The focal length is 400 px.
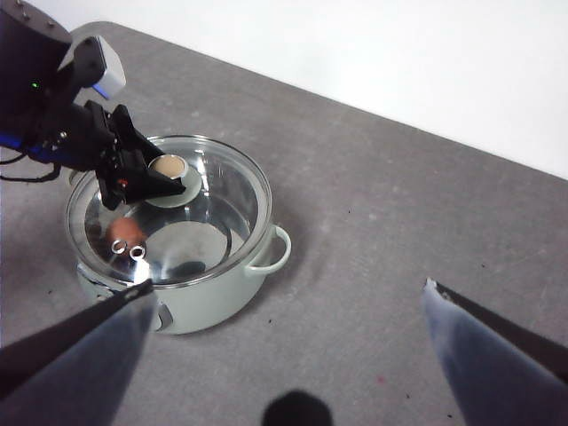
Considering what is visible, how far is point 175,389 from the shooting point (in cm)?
47.8

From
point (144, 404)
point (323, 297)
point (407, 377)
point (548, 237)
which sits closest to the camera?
point (144, 404)

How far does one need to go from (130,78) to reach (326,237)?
0.563 m

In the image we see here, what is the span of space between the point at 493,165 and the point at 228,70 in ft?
1.979

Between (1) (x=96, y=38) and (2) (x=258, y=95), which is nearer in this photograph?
(1) (x=96, y=38)

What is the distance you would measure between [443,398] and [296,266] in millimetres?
256

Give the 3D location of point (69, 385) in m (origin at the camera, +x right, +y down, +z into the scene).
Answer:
(-0.047, 0.037, 0.085)

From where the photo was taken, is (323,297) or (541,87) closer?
(323,297)

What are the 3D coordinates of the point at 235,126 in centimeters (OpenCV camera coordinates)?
(-11.0, -16.9, 79.4)

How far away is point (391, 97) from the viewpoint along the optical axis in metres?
0.819

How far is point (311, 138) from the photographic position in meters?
0.794

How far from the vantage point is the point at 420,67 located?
74.9cm

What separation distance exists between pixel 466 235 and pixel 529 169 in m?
0.244

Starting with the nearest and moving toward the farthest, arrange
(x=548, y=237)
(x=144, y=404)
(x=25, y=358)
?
1. (x=25, y=358)
2. (x=144, y=404)
3. (x=548, y=237)

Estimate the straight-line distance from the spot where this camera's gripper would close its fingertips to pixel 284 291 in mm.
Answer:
450

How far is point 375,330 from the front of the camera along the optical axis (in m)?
0.550

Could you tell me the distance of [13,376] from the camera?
2.76 inches

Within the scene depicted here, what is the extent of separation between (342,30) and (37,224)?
0.622 m

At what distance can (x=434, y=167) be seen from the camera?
2.523ft

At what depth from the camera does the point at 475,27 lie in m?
0.659

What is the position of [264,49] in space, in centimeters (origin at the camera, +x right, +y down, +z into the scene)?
(-5.6, -35.1, 86.6)

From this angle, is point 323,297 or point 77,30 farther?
point 77,30

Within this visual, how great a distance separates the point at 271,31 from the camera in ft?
2.719

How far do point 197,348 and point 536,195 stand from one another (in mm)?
651

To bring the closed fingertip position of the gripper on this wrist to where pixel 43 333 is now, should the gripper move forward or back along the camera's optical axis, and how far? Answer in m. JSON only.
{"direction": "back", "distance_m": 0.044}

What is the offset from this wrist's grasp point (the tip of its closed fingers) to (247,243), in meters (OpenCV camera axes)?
(-0.052, 0.012, 0.336)

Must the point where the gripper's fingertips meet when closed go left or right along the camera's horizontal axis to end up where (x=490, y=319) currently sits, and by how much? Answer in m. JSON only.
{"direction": "right", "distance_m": 0.050}
